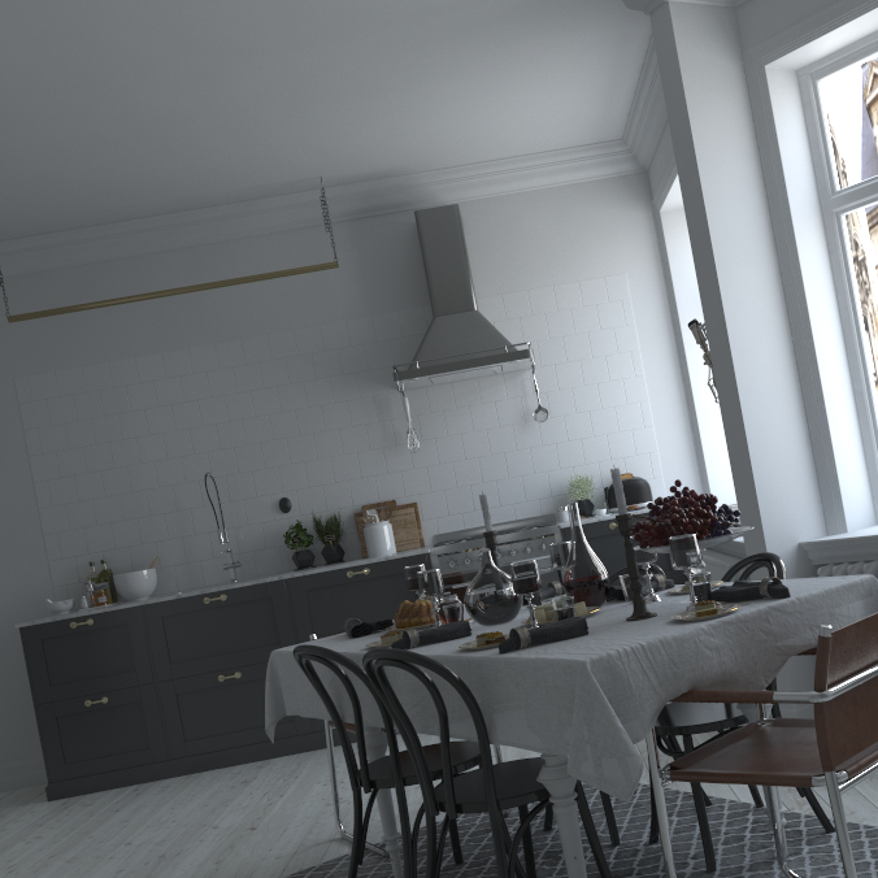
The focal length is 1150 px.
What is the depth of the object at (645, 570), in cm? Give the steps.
Endpoints: (644, 548), (649, 601)
Actual size ≈ 16.7 cm
Apparent size = sqrt((649 - 644)^2 + (601 - 548)^2) = 53 px
Distance from the camera = focal length * actual size / apparent size = 1150 * 16.7 / 53 = 362.4 cm
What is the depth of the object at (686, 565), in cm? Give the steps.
Endpoints: (675, 535), (692, 612)
Actual size ≈ 22.0 cm
Apparent size = sqrt((692 - 675)^2 + (612 - 535)^2) = 79 px
Distance from the camera = focal length * actual size / apparent size = 1150 * 22.0 / 79 = 320.3 cm
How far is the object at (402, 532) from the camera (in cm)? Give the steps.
Endpoints: (357, 533), (421, 522)
Actual size ≈ 41.0 cm
Apparent size = sqrt((421 - 357)^2 + (533 - 522)^2) = 65 px
Distance from the camera = focal length * actual size / apparent size = 1150 * 41.0 / 65 = 725.4 cm
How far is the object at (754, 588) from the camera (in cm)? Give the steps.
Endpoints: (710, 594), (788, 588)
Actual size ≈ 22.0 cm
Apparent size = sqrt((788 - 710)^2 + (594 - 588)^2) = 78 px
Distance from the camera = focal length * actual size / apparent size = 1150 * 22.0 / 78 = 324.4 cm
